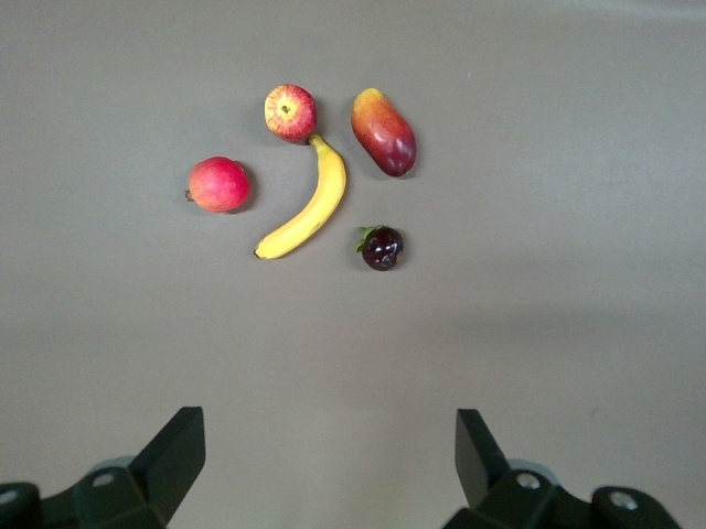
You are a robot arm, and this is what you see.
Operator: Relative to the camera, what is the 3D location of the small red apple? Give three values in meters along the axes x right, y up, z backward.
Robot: [-0.085, 0.201, -0.547]
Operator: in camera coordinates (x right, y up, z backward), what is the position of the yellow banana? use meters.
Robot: [-0.063, 0.089, -0.590]
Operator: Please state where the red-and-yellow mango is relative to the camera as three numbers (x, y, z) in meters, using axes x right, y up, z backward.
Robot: [0.036, 0.176, -0.551]
